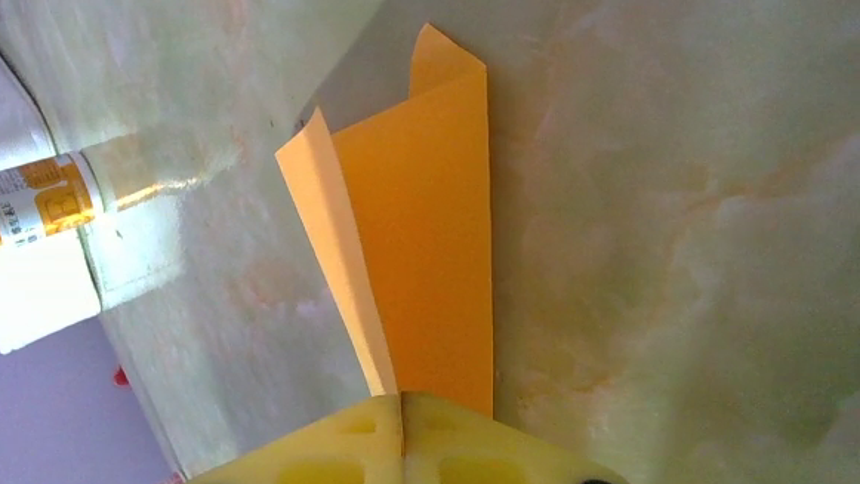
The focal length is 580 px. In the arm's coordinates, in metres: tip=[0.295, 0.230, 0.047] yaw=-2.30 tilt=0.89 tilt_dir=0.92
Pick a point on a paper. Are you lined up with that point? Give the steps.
Paper: at (410, 166)
Where the gripper would land if it went straight down: (537, 327)
Error right in the image ≈ -0.019 m
Error up in the image ≈ 0.033 m
Image right, in the arm's axes = (cos(yaw), sin(yaw)) = (cos(-2.30), sin(-2.30)) = (-0.666, -0.746)
Image up, in the arm's axes = (-sin(yaw), cos(yaw)) = (0.746, -0.666)
Move = error right · image right + error up · image up = -0.019 · (-0.666, -0.746) + 0.033 · (0.746, -0.666) = (0.037, -0.008) m
Target = tip + move = (0.295, 0.230) + (0.037, -0.008) = (0.332, 0.222) m
Distance to move = √(0.037² + (-0.008)²) = 0.038 m
Lined up (within 0.02 m)? 0.038 ≥ 0.02, so no
